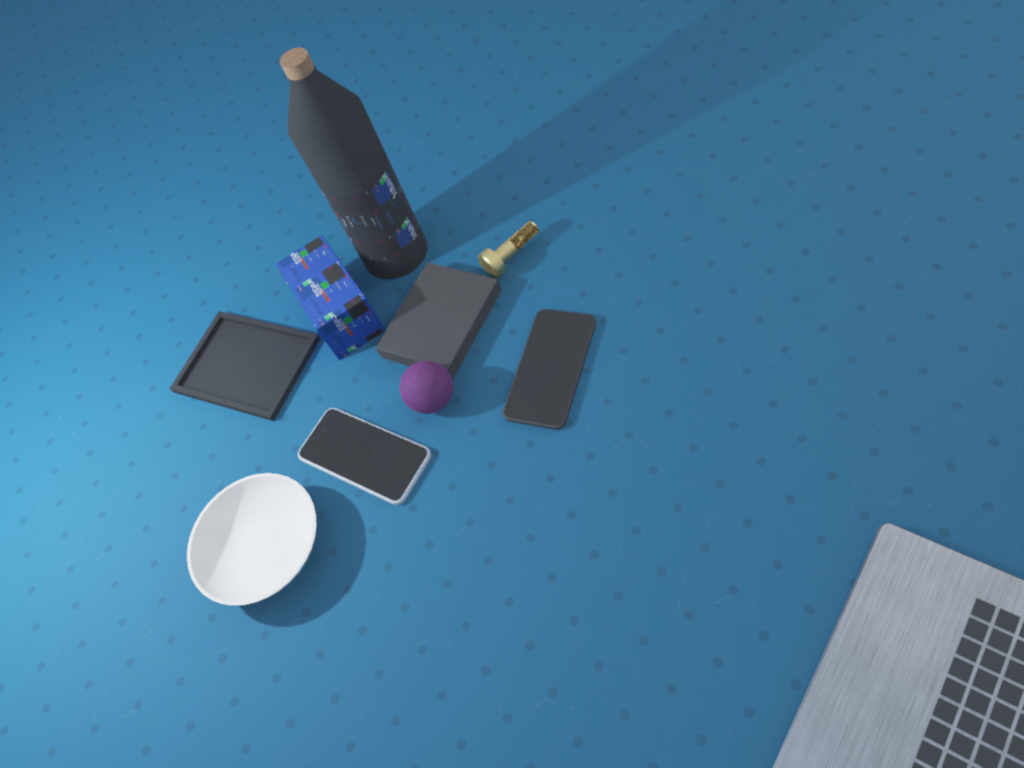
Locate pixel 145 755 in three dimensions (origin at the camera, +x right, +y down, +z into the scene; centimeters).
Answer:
(-36.5, 37.0, 82.2)

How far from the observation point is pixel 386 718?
0.789 metres

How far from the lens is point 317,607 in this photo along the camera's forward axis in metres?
0.863

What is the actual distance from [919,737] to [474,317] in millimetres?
612

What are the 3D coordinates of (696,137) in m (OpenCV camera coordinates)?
(0.243, -0.324, 1.086)

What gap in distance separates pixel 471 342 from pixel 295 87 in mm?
339

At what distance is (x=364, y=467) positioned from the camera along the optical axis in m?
0.929

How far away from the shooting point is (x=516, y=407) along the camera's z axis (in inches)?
36.42

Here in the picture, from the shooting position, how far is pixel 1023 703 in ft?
2.204

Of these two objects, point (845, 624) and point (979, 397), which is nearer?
point (845, 624)

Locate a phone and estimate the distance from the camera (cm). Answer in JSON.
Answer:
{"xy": [550, 369], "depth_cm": 94.1}

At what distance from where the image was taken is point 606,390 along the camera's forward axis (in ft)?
3.020

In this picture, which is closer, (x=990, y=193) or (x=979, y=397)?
(x=979, y=397)

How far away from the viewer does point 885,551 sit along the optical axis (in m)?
0.756

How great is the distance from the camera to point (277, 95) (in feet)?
4.378

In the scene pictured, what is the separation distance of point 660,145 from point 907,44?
0.351 metres

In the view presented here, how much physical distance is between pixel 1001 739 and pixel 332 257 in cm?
83.8

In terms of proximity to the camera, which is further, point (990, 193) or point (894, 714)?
point (990, 193)

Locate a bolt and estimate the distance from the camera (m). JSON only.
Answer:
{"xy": [506, 250], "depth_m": 1.022}
